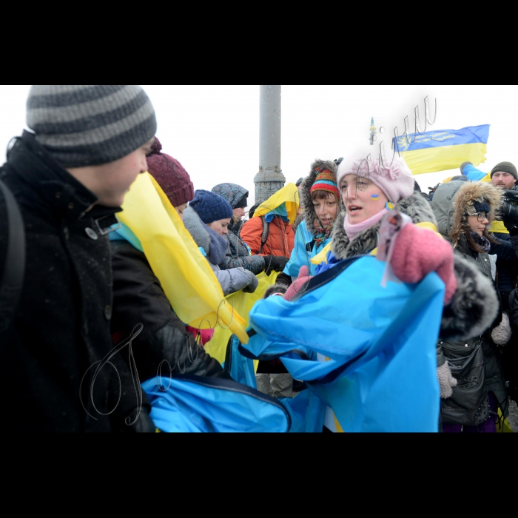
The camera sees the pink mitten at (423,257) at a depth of one hundred fourteen centimetres.
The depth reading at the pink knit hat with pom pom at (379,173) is one hundred sixty-four centimetres.
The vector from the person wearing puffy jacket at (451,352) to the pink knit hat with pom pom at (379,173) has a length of one hundred four centimetres.
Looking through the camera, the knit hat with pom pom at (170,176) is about one hundred sixty-nine centimetres away.
